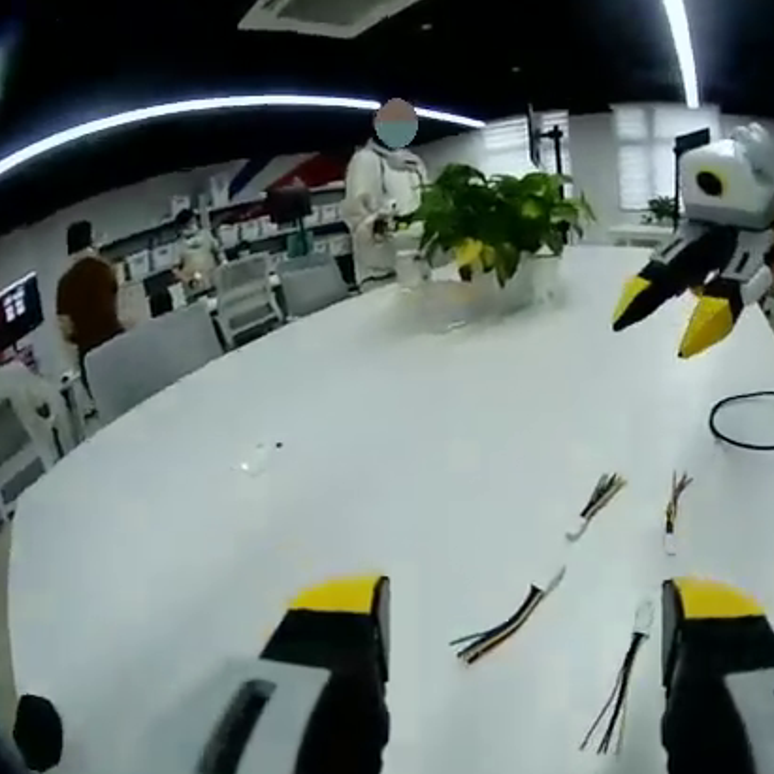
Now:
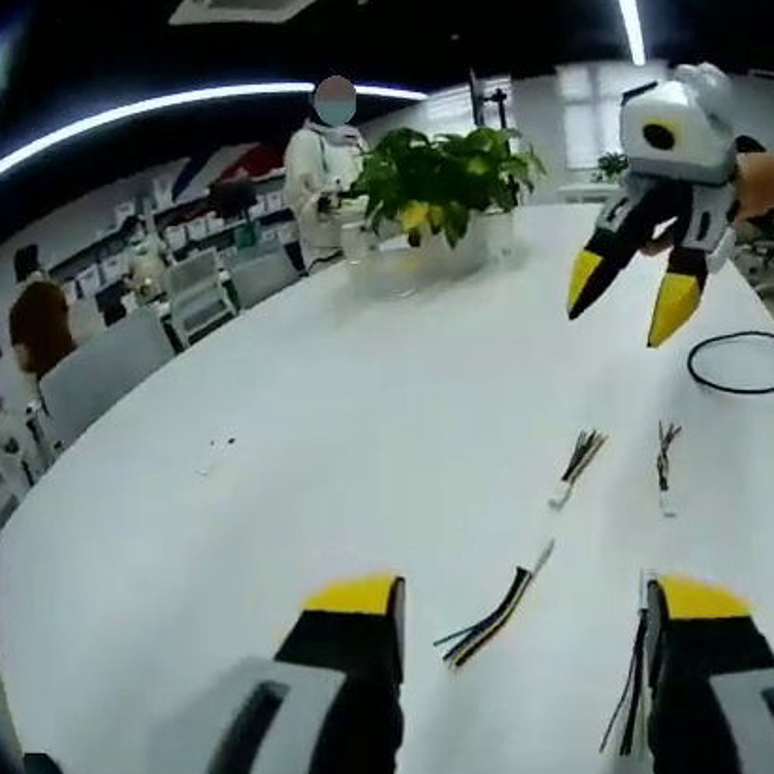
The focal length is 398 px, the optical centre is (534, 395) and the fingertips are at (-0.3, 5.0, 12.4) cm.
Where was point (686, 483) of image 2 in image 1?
[691, 528]
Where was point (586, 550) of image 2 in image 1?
[594, 579]
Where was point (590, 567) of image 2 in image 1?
[595, 594]
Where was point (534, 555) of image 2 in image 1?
[547, 577]
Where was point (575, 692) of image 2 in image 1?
[570, 698]
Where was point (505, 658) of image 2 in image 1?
[513, 662]
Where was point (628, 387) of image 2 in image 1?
[652, 434]
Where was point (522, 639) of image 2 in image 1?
[529, 648]
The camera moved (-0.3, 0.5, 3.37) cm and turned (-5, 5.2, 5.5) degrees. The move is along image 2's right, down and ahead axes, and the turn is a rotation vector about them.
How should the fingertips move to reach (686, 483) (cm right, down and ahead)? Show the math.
Same point in image 1: (691, 528)
Lens distortion: too large to triangulate
Depth by eye ~ 24.9 cm
Right of the camera ~ 10.2 cm
Down from the camera ~ 5.9 cm
Offset = (right, down, depth) - fingertips = (10.2, 5.9, 24.9) - (-0.3, 5.0, 12.4) = (10.5, 0.9, 12.5) cm
Is that point where the fingertips would close? no
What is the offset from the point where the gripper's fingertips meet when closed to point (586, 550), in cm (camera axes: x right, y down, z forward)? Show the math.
Same point in image 1: (594, 579)
Lens distortion: too large to triangulate
Depth by eye ~ 21.4 cm
Right of the camera ~ 3.0 cm
Down from the camera ~ 8.9 cm
Offset = (right, down, depth) - fingertips = (3.0, 8.9, 21.4) - (-0.3, 5.0, 12.4) = (3.3, 3.9, 9.0) cm
Is that point where the fingertips would close? no
